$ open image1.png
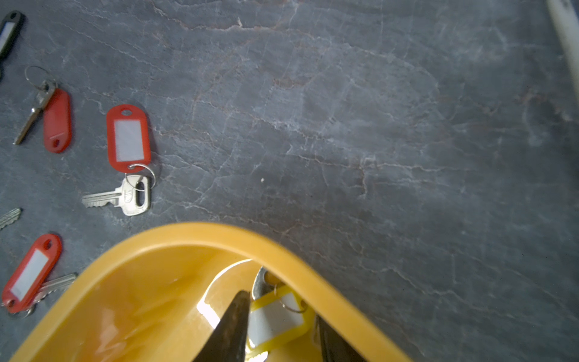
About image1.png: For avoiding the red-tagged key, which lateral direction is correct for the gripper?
right
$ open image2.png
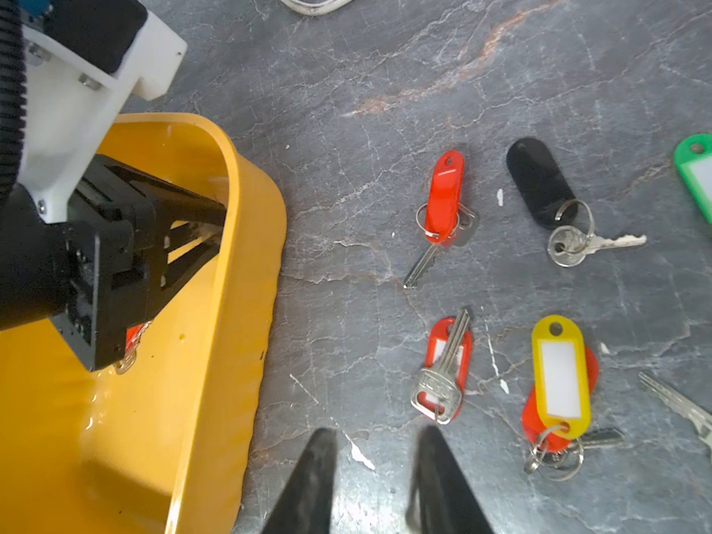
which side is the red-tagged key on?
right
